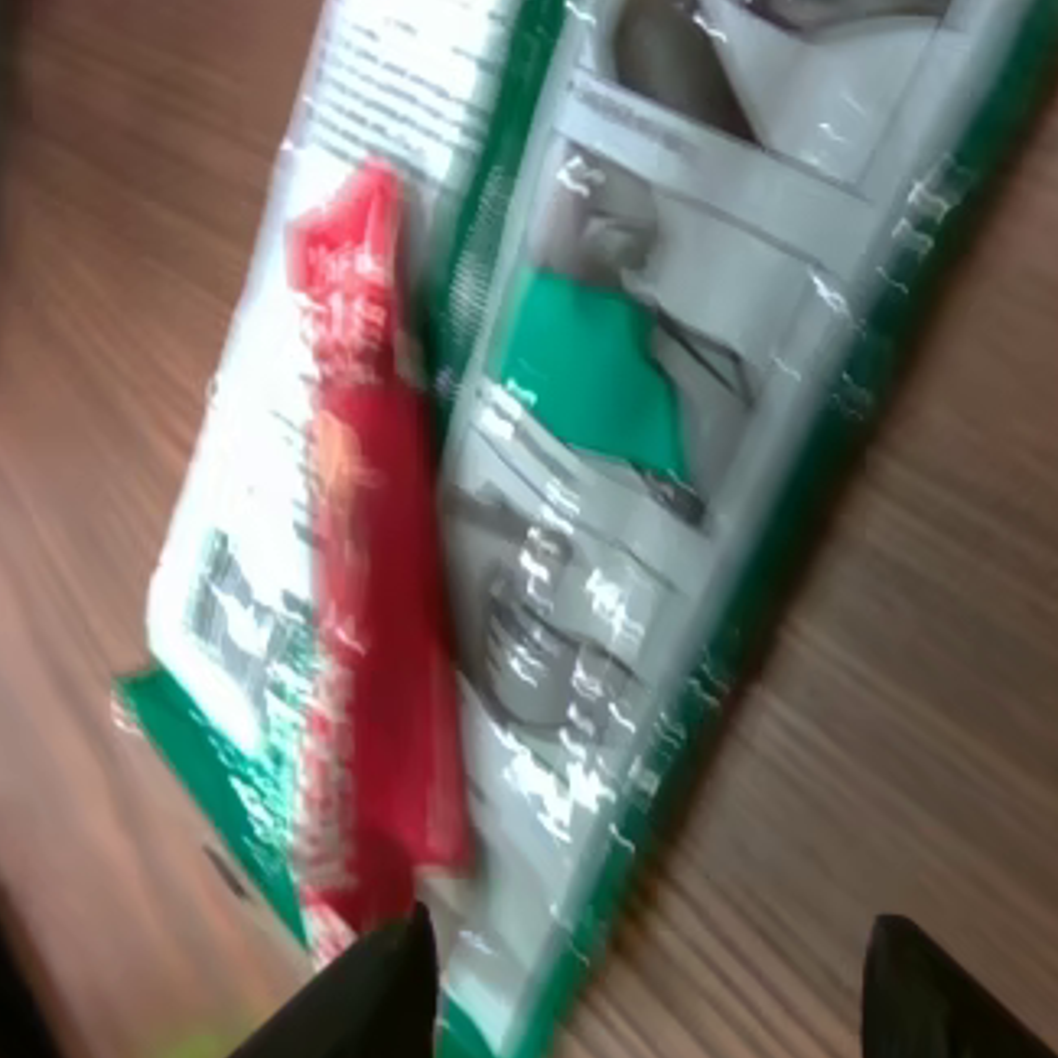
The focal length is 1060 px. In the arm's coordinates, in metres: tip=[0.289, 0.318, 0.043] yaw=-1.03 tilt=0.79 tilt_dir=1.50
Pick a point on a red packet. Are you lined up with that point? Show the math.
Red packet: pixel (385, 808)
Where the gripper would land if lowered vertically: (915, 845)
Offset right in the image ≈ -0.084 m
Offset up in the image ≈ -0.003 m
Image right, in the arm's axes = (cos(yaw), sin(yaw)) = (cos(-1.03), sin(-1.03)) = (0.515, -0.857)
Image up, in the arm's axes = (-sin(yaw), cos(yaw)) = (0.857, 0.515)
Move = offset right × image right + offset up × image up = -0.084 × (0.515, -0.857) + (-0.003) × (0.857, 0.515) = (-0.046, 0.070) m
Target = tip + move = (0.289, 0.318) + (-0.046, 0.070) = (0.243, 0.388) m
Length of the move = √((-0.046)² + 0.070²) = 0.084 m
Lined up (within 0.02 m)? 0.084 ≥ 0.02, so no
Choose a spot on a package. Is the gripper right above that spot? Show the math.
Package: pixel (769, 135)
Where the gripper would land if lowered vertically: (915, 845)
Offset right in the image ≈ -0.012 m
Offset up in the image ≈ 0.089 m
Image right, in the arm's axes = (cos(yaw), sin(yaw)) = (cos(-1.03), sin(-1.03)) = (0.515, -0.857)
Image up, in the arm's axes = (-sin(yaw), cos(yaw)) = (0.857, 0.515)
Move = offset right × image right + offset up × image up = -0.012 × (0.515, -0.857) + 0.089 × (0.857, 0.515) = (0.070, 0.056) m
Target = tip + move = (0.289, 0.318) + (0.070, 0.056) = (0.359, 0.374) m
Length of the move = √(0.070² + 0.056²) = 0.090 m
Lined up (within 0.02 m)? 0.090 ≥ 0.02, so no
